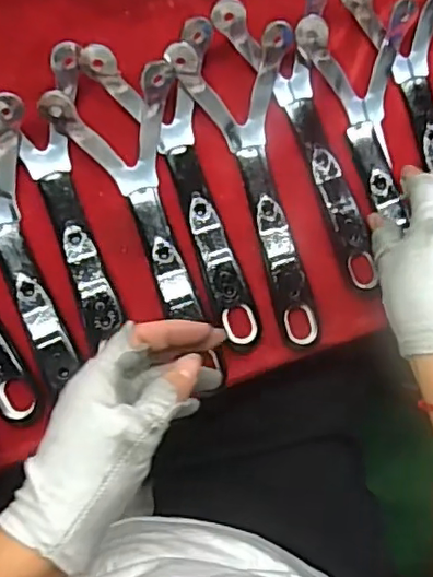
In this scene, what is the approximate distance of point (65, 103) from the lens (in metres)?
0.439

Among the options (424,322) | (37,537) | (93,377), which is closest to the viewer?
(37,537)

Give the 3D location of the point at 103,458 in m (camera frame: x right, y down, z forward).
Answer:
(-0.054, 0.082, 0.318)

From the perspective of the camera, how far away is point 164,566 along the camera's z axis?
16.00 inches

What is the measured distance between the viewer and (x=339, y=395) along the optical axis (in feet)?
1.739

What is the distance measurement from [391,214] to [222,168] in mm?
127

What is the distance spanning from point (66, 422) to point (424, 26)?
381 millimetres

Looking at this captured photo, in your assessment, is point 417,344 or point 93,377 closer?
point 93,377

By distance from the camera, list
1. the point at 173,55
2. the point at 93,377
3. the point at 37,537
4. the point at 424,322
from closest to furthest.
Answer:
the point at 37,537 → the point at 93,377 → the point at 424,322 → the point at 173,55

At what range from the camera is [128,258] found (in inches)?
18.26

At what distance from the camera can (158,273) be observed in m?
0.457

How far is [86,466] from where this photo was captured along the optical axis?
318mm

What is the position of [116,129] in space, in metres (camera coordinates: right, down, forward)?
(-0.069, -0.110, 0.463)

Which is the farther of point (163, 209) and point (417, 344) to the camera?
point (163, 209)

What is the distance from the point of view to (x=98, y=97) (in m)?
0.459

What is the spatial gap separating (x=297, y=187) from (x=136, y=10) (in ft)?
0.550

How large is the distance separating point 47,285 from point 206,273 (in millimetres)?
108

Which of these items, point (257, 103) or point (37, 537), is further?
point (257, 103)

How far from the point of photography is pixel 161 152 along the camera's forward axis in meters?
0.466

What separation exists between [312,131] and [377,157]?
53 mm

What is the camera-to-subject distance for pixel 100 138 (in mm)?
455

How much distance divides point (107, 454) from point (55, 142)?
0.790ft

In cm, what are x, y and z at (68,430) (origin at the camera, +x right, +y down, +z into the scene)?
(-7.3, 7.0, 32.9)
